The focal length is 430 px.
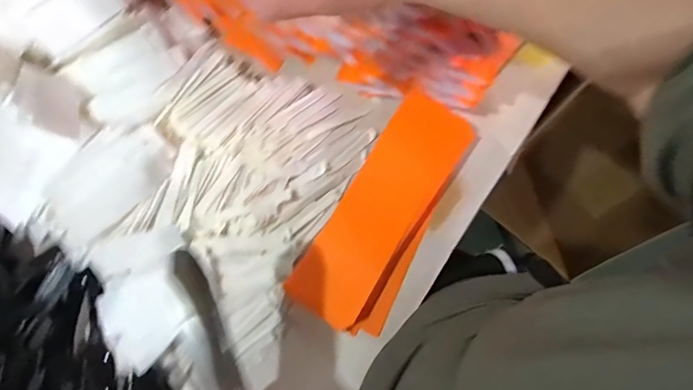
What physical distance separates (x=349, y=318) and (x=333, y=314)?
18 millimetres

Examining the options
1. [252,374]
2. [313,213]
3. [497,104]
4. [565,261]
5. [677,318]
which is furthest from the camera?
[565,261]

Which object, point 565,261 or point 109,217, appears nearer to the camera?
point 109,217

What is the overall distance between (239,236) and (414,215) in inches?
8.00

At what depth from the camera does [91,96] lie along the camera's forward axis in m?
0.494

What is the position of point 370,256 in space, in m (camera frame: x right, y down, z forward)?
(0.027, 0.069, 0.480)

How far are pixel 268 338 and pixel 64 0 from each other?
0.433m

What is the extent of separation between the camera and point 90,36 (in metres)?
0.489

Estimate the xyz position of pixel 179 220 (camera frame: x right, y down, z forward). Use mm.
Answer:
(-185, 28, 474)

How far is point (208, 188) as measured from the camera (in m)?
0.492

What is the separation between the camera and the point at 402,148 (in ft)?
1.613

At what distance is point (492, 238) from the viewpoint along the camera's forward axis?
1.056 metres

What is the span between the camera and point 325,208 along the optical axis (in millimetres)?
505

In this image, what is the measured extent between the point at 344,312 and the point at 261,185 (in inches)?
6.75

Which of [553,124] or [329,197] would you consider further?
[553,124]

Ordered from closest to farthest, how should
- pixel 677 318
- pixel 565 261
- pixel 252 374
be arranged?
pixel 677 318 < pixel 252 374 < pixel 565 261

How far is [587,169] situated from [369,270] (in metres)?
0.828

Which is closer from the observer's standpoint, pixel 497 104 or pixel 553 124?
pixel 497 104

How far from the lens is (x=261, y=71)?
555 mm

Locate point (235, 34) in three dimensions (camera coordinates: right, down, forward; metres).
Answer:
(-0.146, -0.211, 0.565)

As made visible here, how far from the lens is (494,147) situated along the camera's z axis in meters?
0.538

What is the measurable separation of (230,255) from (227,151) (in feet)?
0.394

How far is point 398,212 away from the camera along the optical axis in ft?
1.619
